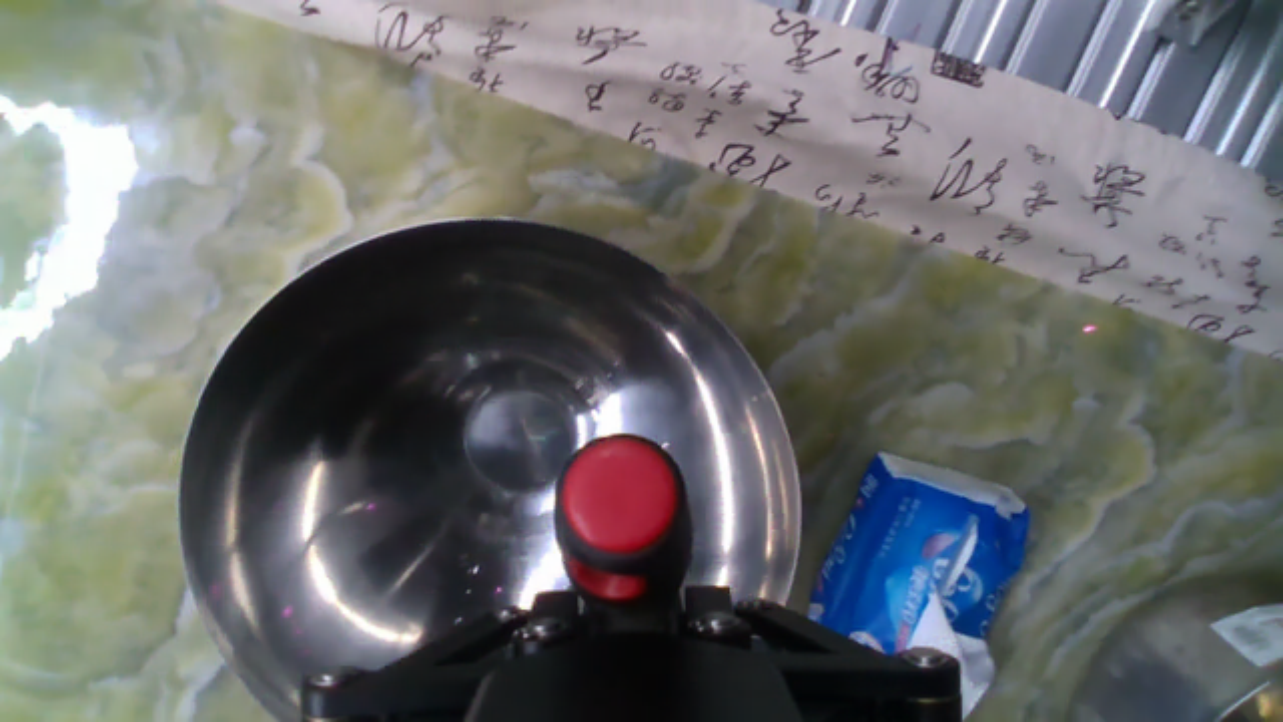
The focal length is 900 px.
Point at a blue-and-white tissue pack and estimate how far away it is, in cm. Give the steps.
Pixel: (925, 560)
Edge pixels: (841, 532), (999, 605)
Size in pixels = sqrt((999 - 841)^2 + (605 - 532)^2) = 174 px
Actual size ≈ 10.8 cm
Distance = focal length * actual size / size in pixels = 900 * 10.8 / 174 = 55.9 cm
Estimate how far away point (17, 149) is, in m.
0.484
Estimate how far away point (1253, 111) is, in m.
0.532
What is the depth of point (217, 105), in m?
0.486
